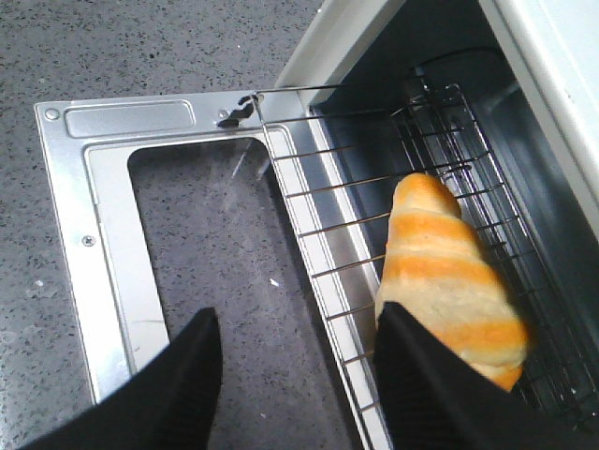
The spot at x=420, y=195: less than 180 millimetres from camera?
no
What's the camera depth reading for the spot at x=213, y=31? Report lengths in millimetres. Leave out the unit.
376
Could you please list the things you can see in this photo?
There is a small oven with its glass door open, a wire rack, a croissant-like item, a speckled dark counter and two dark gripper fingers.
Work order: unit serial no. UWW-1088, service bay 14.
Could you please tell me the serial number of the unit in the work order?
The unit's serial number is UWW-1088.
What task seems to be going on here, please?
Putting food into or taking it out of a small oven
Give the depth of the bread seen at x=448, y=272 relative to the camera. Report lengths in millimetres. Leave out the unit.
222
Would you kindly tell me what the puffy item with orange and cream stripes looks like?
A croissant or bread roll
